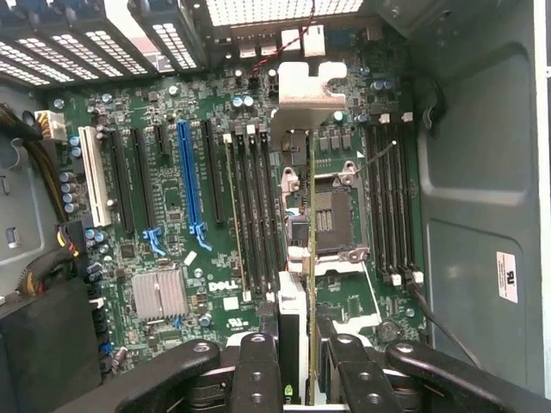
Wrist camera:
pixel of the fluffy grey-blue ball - not in frame
small silver heat sink pixel - (160, 292)
the processor socket camera depth - 310 millimetres
